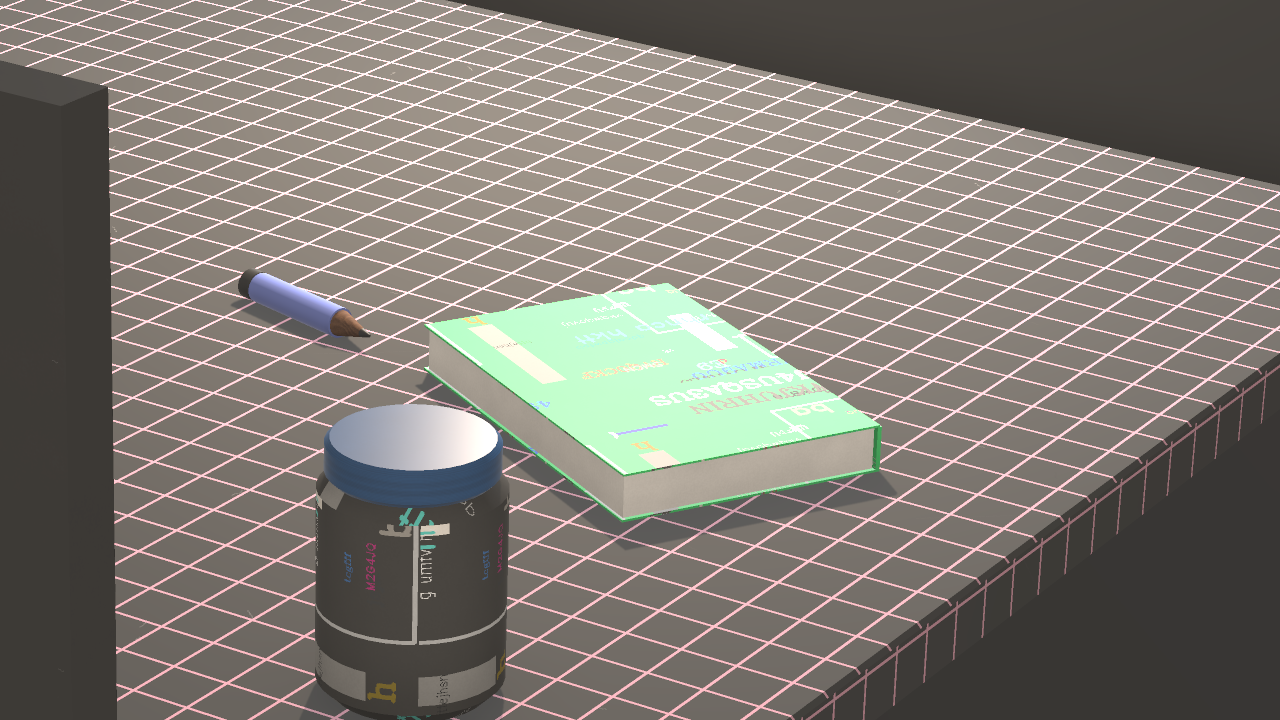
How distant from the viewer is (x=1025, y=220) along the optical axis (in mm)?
2157

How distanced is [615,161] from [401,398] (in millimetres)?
333

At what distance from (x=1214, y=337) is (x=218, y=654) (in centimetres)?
56.1

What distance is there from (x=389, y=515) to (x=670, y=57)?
820mm

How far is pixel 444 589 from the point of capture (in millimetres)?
1606

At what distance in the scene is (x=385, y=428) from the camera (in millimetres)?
1625

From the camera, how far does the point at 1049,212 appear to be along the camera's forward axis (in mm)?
2168

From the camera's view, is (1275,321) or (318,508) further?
(1275,321)

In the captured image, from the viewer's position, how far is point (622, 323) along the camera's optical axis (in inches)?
76.88

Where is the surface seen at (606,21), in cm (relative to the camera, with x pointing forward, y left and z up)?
(240.6, 1.8, 18.7)

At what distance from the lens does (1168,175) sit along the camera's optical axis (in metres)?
2.225

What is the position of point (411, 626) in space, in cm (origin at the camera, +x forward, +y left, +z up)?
(160.8, 8.4, -9.8)

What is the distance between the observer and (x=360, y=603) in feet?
5.281

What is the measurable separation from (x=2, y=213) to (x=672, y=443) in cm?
68.4

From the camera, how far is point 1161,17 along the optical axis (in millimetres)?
2223

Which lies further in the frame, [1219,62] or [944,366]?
[1219,62]
